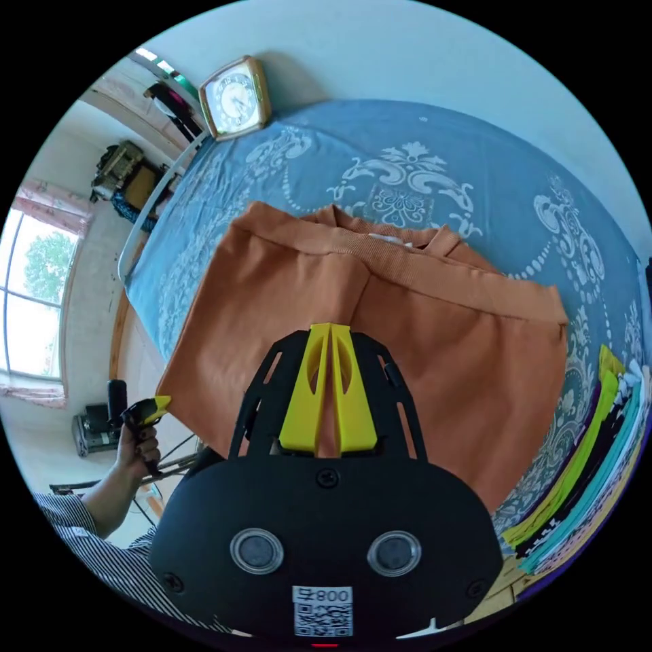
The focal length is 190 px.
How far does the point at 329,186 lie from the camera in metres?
0.398

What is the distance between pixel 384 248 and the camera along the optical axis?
0.286 m

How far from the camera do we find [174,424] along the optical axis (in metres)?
1.459

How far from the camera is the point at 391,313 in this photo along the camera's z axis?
0.273 m

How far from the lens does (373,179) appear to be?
0.363m

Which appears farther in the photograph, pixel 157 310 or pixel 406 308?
pixel 157 310

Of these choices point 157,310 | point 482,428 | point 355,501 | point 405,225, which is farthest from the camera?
point 157,310

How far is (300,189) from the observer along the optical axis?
424mm

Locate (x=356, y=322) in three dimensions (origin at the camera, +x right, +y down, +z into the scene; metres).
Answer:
(0.040, -0.012, 0.269)

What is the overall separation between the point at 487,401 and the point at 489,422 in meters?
0.033

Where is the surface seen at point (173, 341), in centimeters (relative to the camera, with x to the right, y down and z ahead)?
(-50.1, 3.6, 49.5)

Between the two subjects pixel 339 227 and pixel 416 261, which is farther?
pixel 339 227

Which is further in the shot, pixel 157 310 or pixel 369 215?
pixel 157 310

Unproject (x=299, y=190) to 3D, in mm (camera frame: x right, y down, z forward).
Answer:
(-79, -372, 425)

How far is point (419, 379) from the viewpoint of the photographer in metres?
0.236

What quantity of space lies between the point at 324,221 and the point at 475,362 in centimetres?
36.7

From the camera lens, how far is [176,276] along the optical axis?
547mm

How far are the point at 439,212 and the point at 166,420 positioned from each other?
2.635 m

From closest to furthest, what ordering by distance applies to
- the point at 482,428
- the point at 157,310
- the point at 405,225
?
the point at 482,428, the point at 405,225, the point at 157,310

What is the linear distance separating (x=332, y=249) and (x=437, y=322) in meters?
0.205

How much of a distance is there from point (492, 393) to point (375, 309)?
225mm

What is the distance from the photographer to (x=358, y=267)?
0.278 metres

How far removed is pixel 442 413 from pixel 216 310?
1.551 feet
